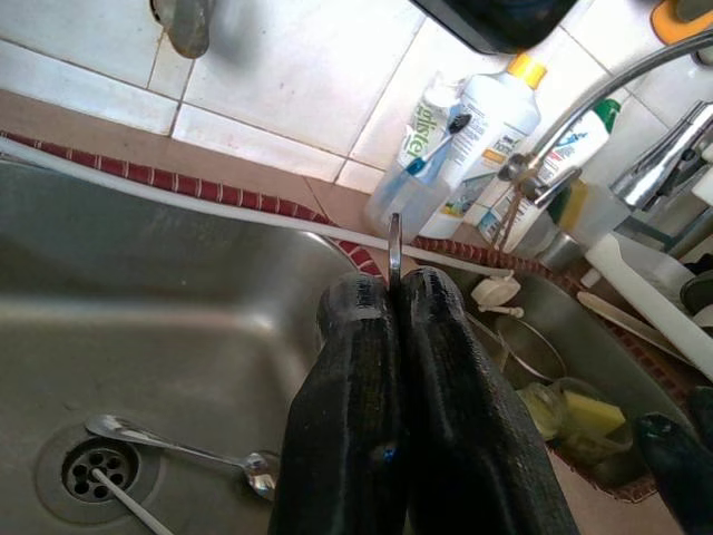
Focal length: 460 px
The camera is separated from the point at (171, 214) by 0.369m.
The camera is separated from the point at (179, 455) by 0.363m.
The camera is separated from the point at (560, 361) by 0.726m.
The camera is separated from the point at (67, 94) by 0.358m.
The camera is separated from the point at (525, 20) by 0.440m.
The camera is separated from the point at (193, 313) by 0.449m.
